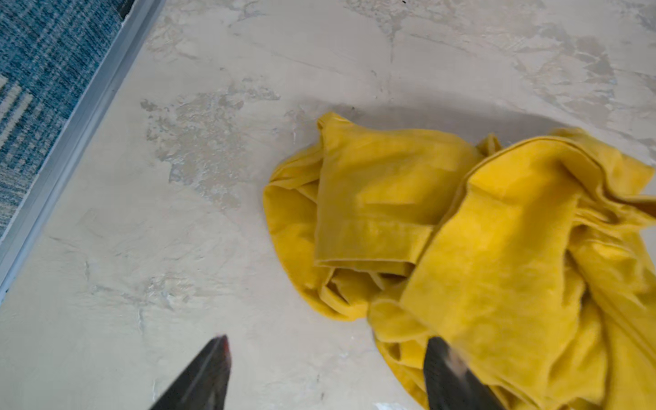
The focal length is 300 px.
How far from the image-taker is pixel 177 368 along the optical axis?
0.236 metres

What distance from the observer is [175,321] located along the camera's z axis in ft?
0.801

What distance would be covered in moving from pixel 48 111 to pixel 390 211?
37.8 cm

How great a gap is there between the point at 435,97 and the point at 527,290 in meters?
0.200

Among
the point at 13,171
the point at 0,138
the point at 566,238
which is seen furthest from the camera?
the point at 13,171

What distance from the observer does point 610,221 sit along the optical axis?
0.170 metres

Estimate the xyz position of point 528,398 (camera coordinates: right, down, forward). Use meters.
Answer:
(0.085, 0.076, 0.136)

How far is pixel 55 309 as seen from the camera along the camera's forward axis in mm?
246

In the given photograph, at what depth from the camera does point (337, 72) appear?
0.990 ft

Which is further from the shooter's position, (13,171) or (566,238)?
(13,171)

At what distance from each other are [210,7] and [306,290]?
302mm

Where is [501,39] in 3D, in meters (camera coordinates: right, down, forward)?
(0.185, -0.165, 0.312)

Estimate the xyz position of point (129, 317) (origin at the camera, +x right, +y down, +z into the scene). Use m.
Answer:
(-0.156, 0.082, 0.245)

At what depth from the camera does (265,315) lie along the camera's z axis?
24.6 cm

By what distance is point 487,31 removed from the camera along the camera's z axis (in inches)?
12.40

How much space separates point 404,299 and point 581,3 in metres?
0.396

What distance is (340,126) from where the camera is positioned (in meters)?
0.229

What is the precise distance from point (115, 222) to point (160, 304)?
0.079 metres

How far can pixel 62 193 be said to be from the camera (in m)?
0.269

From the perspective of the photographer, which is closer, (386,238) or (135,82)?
(386,238)

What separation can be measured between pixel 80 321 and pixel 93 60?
28.3 centimetres

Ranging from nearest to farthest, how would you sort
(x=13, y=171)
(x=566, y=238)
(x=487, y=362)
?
1. (x=487, y=362)
2. (x=566, y=238)
3. (x=13, y=171)

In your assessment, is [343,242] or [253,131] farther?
[253,131]
